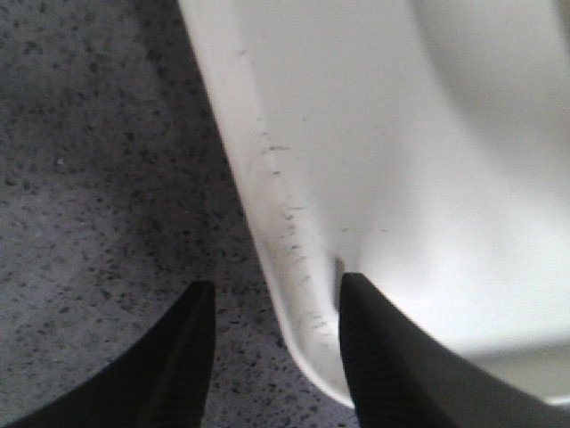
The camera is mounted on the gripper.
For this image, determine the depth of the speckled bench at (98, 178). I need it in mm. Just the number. 134
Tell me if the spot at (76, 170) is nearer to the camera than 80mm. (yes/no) no
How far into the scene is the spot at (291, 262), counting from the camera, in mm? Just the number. 130
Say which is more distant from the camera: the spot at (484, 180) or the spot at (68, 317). spot at (68, 317)
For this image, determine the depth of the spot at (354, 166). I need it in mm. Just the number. 121
